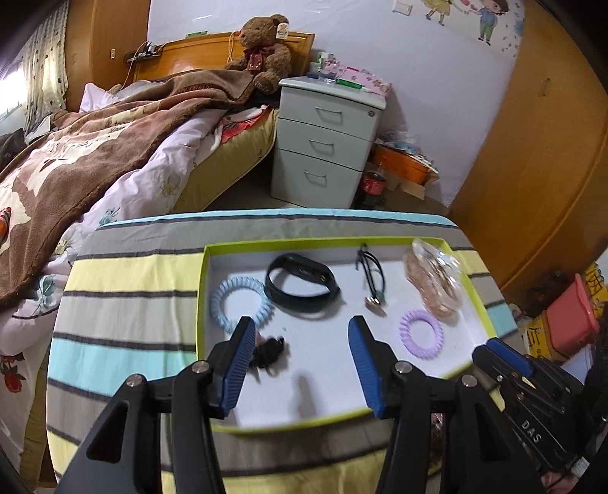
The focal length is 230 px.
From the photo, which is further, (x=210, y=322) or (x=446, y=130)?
(x=446, y=130)

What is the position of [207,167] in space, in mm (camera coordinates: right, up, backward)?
(-276, 280, -613)

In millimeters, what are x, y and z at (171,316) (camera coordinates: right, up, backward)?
(-113, -48, -178)

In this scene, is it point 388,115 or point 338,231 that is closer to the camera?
point 338,231

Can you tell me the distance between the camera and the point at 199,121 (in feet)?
1.819

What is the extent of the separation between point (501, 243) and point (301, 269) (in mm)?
876

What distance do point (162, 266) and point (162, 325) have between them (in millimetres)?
66

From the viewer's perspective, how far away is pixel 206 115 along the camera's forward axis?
1.942ft

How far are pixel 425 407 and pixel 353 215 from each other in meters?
0.274

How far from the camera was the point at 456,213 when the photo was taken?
1.131 metres

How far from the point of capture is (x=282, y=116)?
791 mm

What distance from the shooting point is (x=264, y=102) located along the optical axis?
2.691ft

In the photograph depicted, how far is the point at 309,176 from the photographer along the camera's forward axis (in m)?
0.966

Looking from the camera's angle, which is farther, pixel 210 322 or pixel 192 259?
pixel 192 259

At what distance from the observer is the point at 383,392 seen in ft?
0.221

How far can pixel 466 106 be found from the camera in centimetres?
80.2

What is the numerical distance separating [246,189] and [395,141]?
815mm
